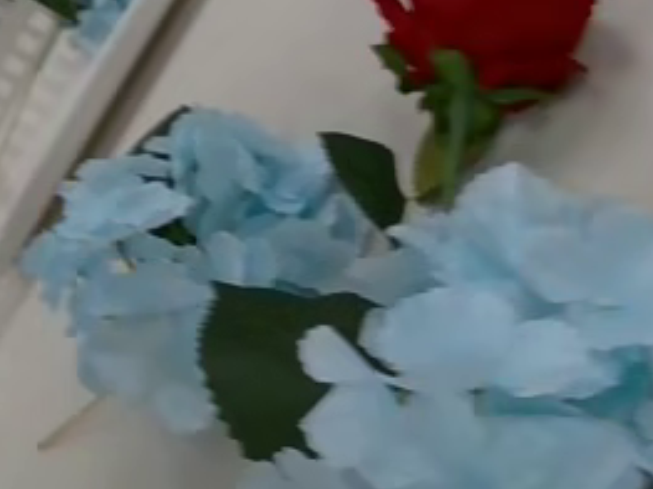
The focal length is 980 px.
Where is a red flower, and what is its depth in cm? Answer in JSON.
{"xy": [512, 11], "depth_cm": 36.0}
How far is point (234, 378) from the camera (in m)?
0.30
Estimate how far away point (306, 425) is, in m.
0.24
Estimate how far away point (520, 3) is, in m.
0.36
